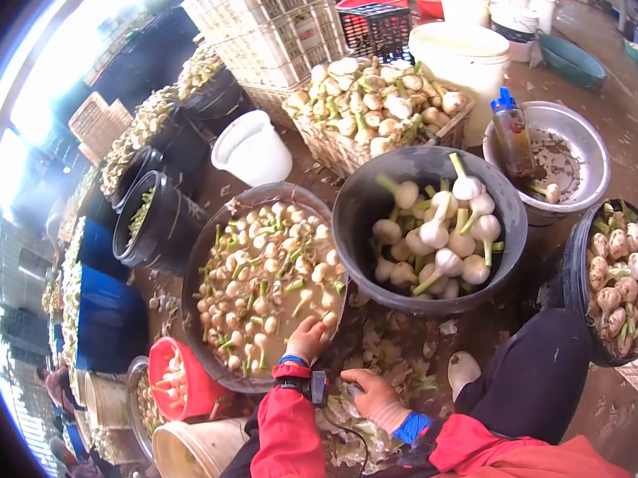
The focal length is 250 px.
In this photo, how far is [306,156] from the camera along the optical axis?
1100 millimetres

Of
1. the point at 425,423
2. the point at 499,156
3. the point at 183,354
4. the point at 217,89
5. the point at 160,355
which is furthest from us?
the point at 217,89

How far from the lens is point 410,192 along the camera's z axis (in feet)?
1.553

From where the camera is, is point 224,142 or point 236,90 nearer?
point 224,142

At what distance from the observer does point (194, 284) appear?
798mm

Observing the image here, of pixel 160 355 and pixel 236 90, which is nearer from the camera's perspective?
pixel 160 355

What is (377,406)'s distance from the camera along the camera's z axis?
0.314m

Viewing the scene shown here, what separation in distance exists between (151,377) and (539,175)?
51.57 inches

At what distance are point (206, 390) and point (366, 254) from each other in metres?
0.609

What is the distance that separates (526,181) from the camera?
422 mm

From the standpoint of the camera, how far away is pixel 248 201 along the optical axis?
2.709 ft

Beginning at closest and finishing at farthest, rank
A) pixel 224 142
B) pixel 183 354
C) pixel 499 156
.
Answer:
pixel 499 156
pixel 183 354
pixel 224 142

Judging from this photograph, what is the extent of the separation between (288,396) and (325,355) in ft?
1.033

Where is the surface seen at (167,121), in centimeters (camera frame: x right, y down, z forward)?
(-85.8, -64.5, 106.6)

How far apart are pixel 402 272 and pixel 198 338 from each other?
2.200 ft

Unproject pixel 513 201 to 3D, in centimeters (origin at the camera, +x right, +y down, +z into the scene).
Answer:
(32.6, -6.8, 32.0)

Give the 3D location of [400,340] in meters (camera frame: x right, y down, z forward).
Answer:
(0.215, 0.278, 0.606)

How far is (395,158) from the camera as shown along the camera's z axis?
432 mm

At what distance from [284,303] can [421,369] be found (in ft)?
1.332

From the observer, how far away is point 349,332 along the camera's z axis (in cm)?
65.9

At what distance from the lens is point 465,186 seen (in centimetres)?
38.3

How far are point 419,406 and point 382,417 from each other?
1.069 ft

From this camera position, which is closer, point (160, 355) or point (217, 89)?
point (160, 355)
